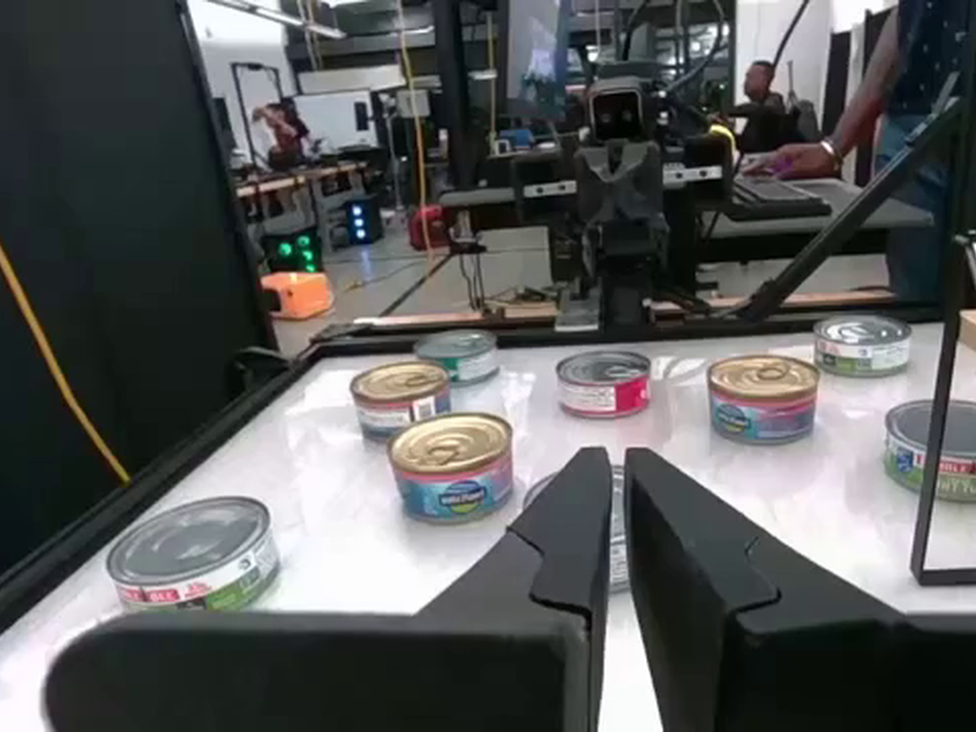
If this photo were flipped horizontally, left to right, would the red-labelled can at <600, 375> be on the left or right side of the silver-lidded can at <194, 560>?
left

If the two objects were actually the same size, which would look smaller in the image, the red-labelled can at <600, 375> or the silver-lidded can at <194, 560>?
the red-labelled can

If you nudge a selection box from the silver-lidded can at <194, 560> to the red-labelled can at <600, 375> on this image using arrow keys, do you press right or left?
right

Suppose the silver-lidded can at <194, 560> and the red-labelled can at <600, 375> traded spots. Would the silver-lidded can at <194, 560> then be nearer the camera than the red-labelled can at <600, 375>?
no

